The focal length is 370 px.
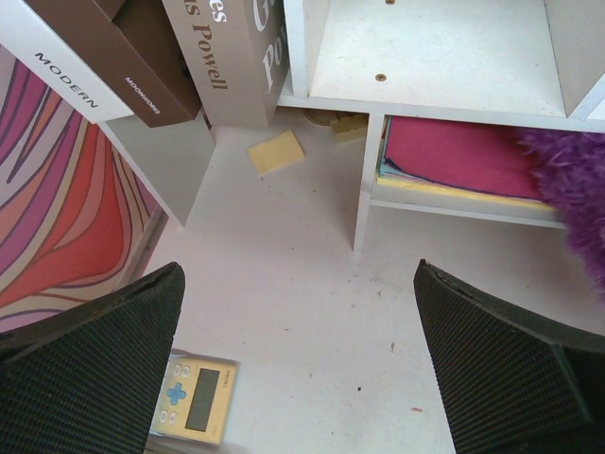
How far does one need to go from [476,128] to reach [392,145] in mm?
90

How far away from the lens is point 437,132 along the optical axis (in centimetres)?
38.4

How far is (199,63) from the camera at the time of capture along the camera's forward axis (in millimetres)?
225

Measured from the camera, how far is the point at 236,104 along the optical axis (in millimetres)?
251

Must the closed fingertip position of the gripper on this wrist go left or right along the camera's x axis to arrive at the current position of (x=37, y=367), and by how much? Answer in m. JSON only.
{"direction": "left", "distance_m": 0.046}

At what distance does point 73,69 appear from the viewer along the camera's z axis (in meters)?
0.221

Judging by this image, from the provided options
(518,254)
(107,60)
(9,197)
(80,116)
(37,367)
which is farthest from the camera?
(518,254)

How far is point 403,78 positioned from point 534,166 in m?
0.179

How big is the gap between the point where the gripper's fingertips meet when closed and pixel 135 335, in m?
0.065

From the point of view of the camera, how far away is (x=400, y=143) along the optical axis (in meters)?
0.380

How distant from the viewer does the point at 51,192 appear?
0.398 m

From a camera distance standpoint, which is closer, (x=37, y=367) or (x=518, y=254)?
(x=37, y=367)

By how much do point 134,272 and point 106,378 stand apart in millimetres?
494

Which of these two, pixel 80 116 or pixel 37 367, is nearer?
pixel 37 367

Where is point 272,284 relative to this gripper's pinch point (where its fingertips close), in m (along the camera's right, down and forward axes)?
(-0.035, 0.054, 0.313)

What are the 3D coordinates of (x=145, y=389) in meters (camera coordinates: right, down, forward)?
(-0.048, 0.049, 0.112)

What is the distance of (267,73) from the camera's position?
0.794ft

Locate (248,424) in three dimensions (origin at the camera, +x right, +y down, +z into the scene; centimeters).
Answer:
(-5.7, 20.8, 38.8)

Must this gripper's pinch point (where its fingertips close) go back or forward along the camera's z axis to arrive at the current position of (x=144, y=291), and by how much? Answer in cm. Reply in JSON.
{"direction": "back", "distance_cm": 3.8}

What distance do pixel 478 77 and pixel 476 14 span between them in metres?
0.073

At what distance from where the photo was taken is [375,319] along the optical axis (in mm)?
432

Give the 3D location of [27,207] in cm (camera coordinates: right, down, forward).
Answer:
(-28.0, -1.9, 37.4)

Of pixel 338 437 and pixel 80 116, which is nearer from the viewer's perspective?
pixel 338 437

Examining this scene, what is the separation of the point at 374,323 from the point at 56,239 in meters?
0.375

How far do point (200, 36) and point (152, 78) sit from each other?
40 mm

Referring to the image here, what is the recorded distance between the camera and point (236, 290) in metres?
0.462

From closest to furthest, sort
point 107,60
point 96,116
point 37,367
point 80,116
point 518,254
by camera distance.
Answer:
point 37,367
point 107,60
point 96,116
point 80,116
point 518,254
